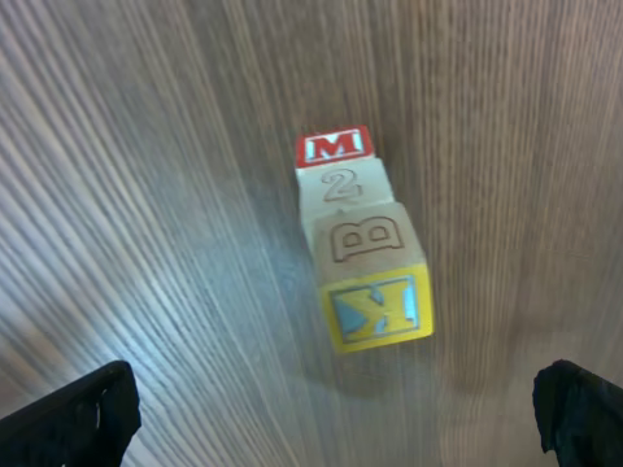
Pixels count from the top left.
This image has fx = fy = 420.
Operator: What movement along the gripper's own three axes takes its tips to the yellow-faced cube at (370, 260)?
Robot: Right 8mm; up 16mm; forward 29mm
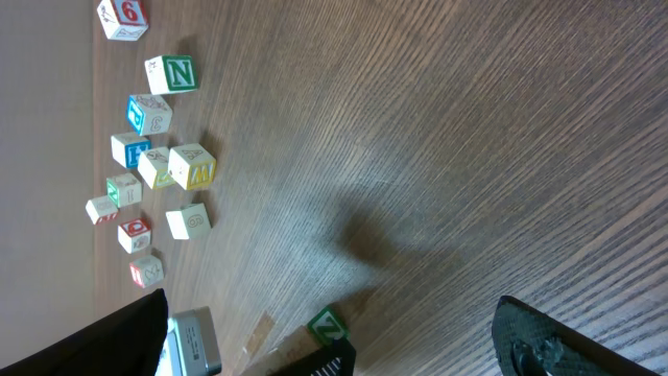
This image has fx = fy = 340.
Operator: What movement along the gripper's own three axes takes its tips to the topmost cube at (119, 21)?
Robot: Left 199mm; up 82mm; forward 275mm
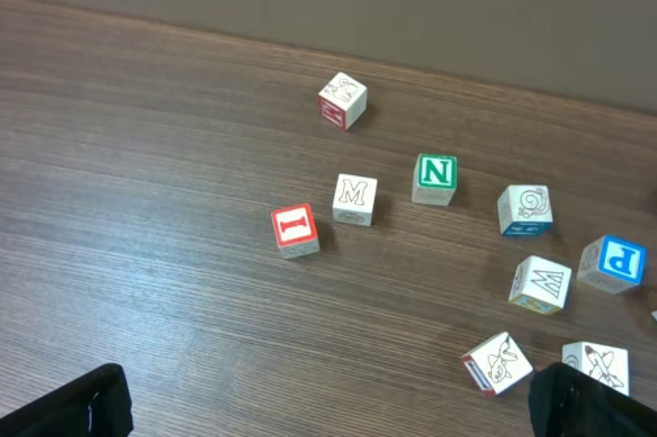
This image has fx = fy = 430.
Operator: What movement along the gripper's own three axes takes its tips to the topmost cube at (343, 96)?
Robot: Right 4mm; up 20mm; forward 304mm
